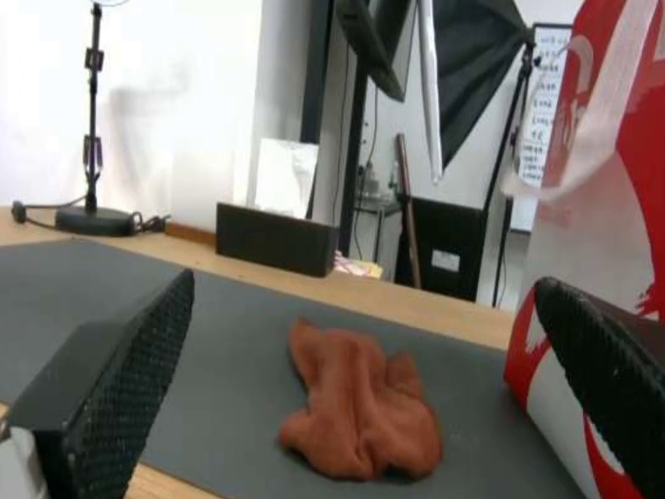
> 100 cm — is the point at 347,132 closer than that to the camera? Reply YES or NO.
NO.
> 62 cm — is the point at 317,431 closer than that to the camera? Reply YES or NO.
YES.
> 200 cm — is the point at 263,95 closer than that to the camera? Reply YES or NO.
YES.
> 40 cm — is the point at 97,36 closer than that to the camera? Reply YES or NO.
NO.
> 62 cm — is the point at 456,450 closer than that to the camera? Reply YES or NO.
YES.
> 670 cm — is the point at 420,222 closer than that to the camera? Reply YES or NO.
YES.
